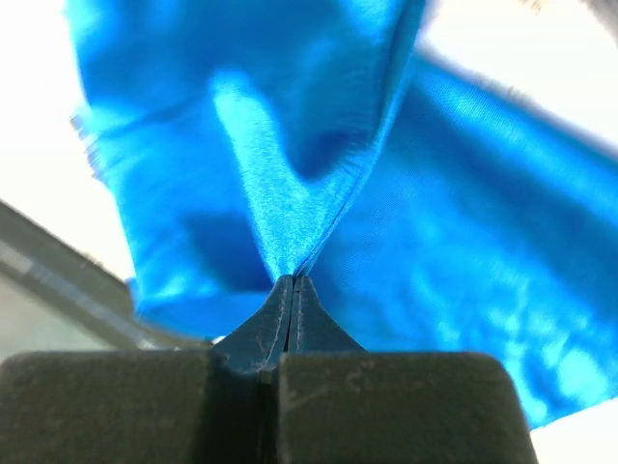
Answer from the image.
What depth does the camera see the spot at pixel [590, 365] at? about 20.5 cm
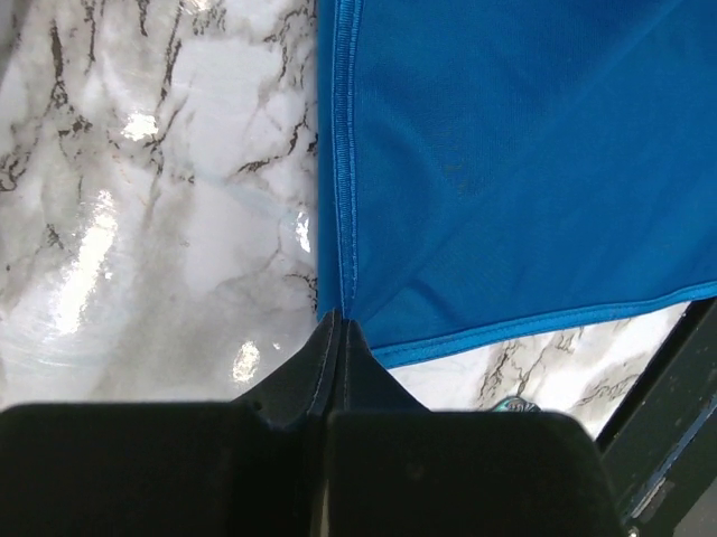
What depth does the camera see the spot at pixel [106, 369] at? about 15.2 cm
